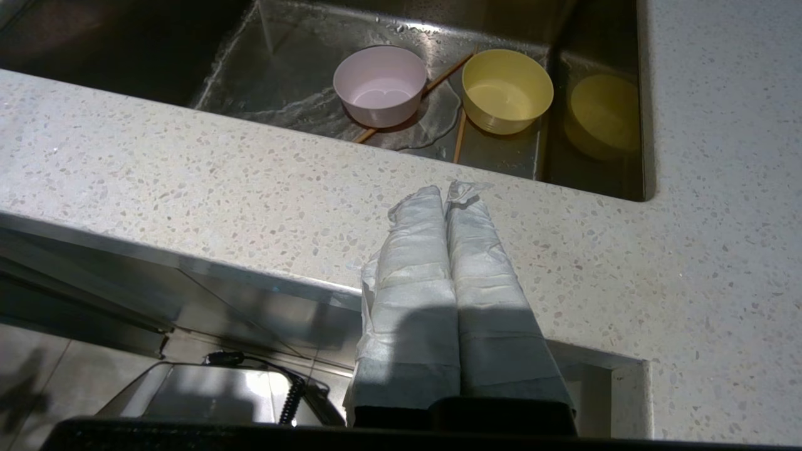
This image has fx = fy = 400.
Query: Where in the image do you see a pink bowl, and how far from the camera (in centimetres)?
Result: (380, 85), 55.5 cm
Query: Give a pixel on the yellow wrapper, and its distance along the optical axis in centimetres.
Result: I can't tell, because I don't see any yellow wrapper.
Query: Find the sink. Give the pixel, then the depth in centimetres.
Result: (281, 81), 56.5 cm
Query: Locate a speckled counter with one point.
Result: (188, 181)
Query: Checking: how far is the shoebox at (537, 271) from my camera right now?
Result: I don't see the shoebox anywhere in the frame.
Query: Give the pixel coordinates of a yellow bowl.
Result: (507, 89)
